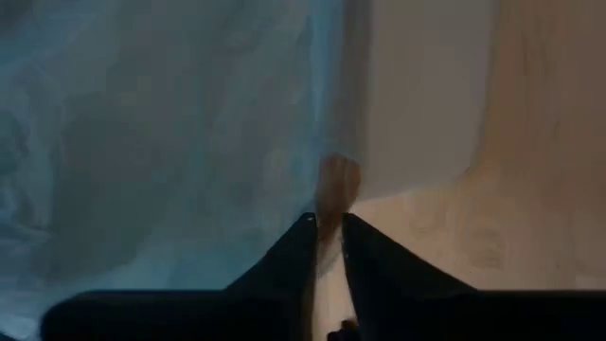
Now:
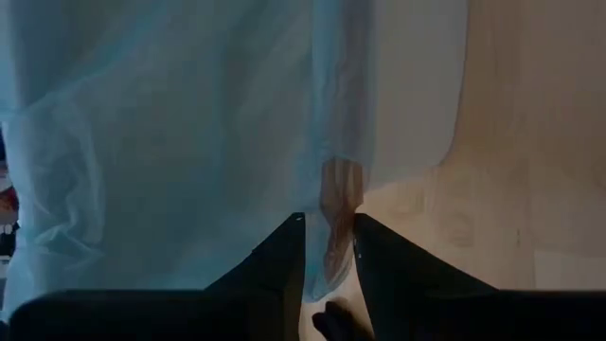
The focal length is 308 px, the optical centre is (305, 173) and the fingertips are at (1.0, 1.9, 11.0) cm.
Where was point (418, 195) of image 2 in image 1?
[440, 210]
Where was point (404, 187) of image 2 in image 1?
[423, 199]
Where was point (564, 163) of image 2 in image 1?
out of view
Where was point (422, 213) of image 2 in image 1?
[444, 230]
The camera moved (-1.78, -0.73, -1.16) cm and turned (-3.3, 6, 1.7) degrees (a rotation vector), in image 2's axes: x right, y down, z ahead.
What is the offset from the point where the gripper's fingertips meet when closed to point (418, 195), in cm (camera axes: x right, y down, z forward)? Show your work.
Same point in image 1: (440, 210)
Lens distortion: small
Without the rotation = (440, 210) rotated by (3.3, -6, -1.7) degrees = (403, 188)
Parallax in x = 403 − 418 = -15 px
Pixels from centre = 403 − 305 = 98 px
Depth = (focal length × move right − pixels from centre × move ahead) ÷ parallax = (308 × (-1.78) − 98 × (-1.16)) ÷ (-15) = (-548.24 − (-113.68)) ÷ (-15) = -434.56 ÷ (-15) = 29.0 cm
Right of the camera ≈ 10.8 cm
Down from the camera ≈ 2.1 cm
From the fingertips = (right, down, depth) − fingertips = (10.8, 2.1, 29.0) − (1.0, 1.9, 11.0) = (9.8, 0.2, 18.0) cm
Would the fingertips close on that exact spot? no
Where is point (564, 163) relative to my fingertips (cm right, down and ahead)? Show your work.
Same point in image 1: out of view, so can't triangulate
Estimated depth ≈ 21.3 cm
Right of the camera ≈ 18.3 cm
Down from the camera ≈ -0.7 cm
From the fingertips = (right, down, depth) − fingertips = (18.3, -0.7, 21.3) − (1.0, 1.9, 11.0) = (17.3, -2.6, 10.3) cm
Would the fingertips close on that exact spot? no
